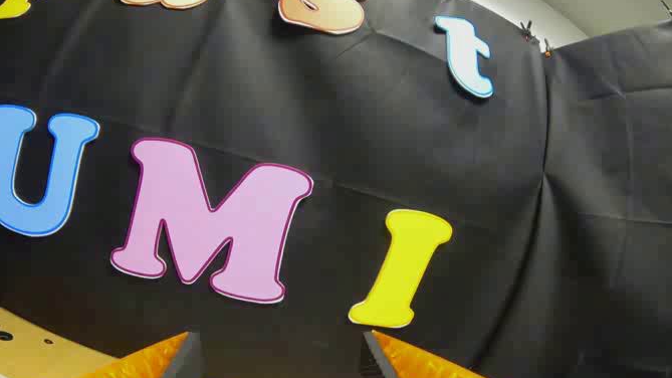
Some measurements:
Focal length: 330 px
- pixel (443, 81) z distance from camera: 0.771 m.
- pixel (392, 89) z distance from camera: 0.720 m.
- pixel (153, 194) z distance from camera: 0.598 m.
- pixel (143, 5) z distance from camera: 0.564 m.
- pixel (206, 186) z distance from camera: 0.637 m.
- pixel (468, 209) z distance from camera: 0.791 m.
